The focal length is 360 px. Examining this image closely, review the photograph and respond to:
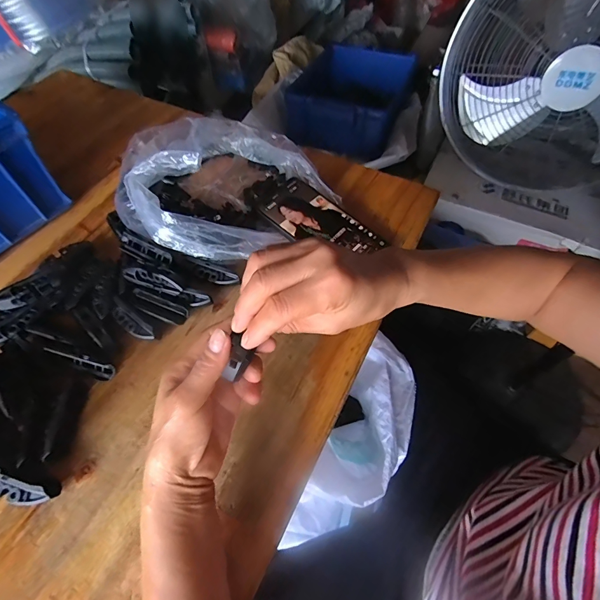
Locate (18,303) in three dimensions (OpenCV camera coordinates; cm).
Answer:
(-29.1, 0.4, 37.0)

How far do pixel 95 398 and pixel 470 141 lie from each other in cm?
88.8

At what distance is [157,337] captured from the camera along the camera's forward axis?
370 mm

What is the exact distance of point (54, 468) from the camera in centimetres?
30.4

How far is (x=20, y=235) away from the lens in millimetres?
454

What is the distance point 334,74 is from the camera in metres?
1.052

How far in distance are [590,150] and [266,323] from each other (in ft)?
3.521

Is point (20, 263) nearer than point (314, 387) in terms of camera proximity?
No

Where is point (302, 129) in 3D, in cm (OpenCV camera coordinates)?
(0.8, -45.1, 95.1)

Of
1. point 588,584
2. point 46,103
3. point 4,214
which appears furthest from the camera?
point 46,103

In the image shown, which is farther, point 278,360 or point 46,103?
point 46,103

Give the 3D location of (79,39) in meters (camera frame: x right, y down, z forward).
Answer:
(-0.532, -0.628, 0.863)

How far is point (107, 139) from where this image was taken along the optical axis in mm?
600

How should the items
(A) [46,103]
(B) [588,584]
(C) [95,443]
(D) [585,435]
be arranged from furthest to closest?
1. (D) [585,435]
2. (A) [46,103]
3. (C) [95,443]
4. (B) [588,584]

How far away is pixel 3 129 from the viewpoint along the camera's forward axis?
38.3 centimetres

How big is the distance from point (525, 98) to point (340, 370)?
703 mm

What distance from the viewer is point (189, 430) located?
24.0cm

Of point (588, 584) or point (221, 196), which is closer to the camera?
point (588, 584)

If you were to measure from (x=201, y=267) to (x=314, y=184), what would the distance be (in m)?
0.185

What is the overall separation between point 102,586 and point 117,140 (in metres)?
0.604

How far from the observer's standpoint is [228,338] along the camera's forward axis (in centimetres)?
25.2

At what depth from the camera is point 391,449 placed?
1.522ft

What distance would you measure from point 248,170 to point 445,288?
1.150 ft
